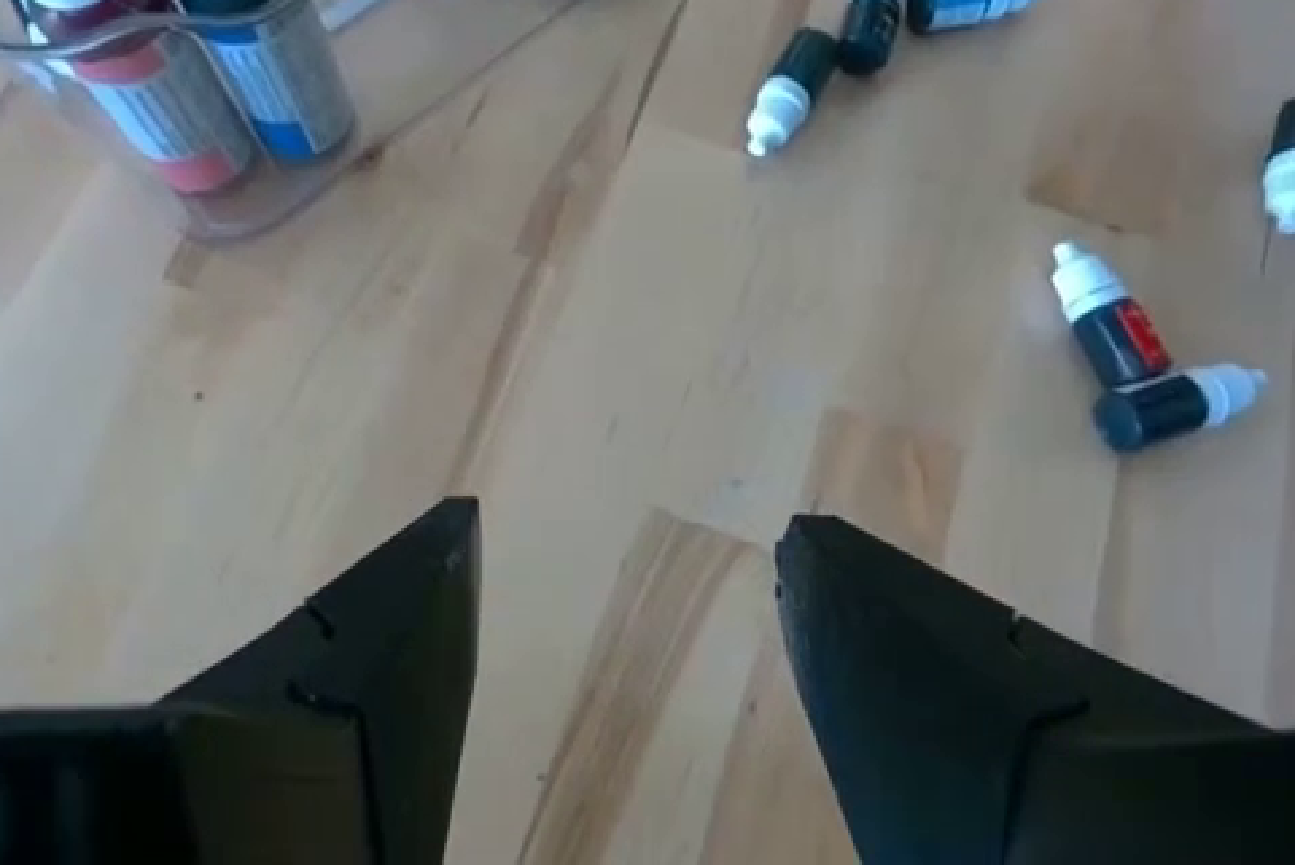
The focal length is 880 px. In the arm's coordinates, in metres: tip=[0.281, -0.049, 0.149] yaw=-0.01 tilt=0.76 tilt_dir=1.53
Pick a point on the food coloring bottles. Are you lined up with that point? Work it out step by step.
Food coloring bottles: pixel (1115, 338)
Going straight down, the gripper lands at: (581, 668)
Error right in the picture ≈ 0.158 m
Error up in the picture ≈ 0.091 m
Picture right, in the arm's axes = (cos(yaw), sin(yaw)) = (cos(-0.01), sin(-0.01)) = (1.000, -0.010)
Picture up, in the arm's axes = (-sin(yaw), cos(yaw)) = (0.010, 1.000)
Move = error right · picture right + error up · picture up = 0.158 · (1.000, -0.010) + 0.091 · (0.010, 1.000) = (0.159, 0.089) m
New position = tip + move = (0.281, -0.049) + (0.159, 0.089) = (0.440, 0.040) m
Length of the move = √(0.159² + 0.089²) = 0.182 m
Lined up (within 0.02 m)? 0.182 ≥ 0.02, so no
